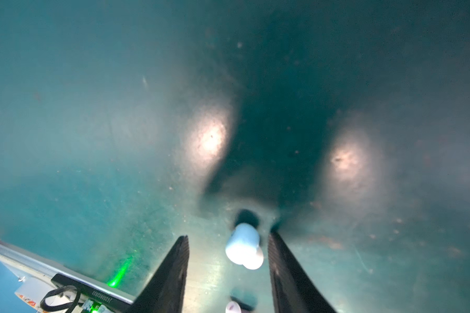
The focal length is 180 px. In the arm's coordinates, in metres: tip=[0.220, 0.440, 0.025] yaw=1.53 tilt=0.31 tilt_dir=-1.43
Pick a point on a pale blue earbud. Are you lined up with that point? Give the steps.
Pale blue earbud: pixel (244, 245)
Where the gripper would land: (224, 242)
Error right in the image ~ 0.012 m
Error up in the image ~ 0.008 m
Image right, in the arm's axes = (cos(yaw), sin(yaw)) = (cos(1.53), sin(1.53)) = (0.041, 0.999)
Image up, in the arm's axes = (-sin(yaw), cos(yaw)) = (-0.999, 0.041)
Move = error right * image right + error up * image up = 0.012 * (0.041, 0.999) + 0.008 * (-0.999, 0.041) = (-0.008, 0.012) m
Target = tip + move = (0.220, 0.440) + (-0.008, 0.012) = (0.212, 0.452) m
Distance to move = sqrt((-0.008)**2 + 0.012**2) = 0.014 m
Lined up (within 0.02 m)? 0.014 < 0.02, so yes
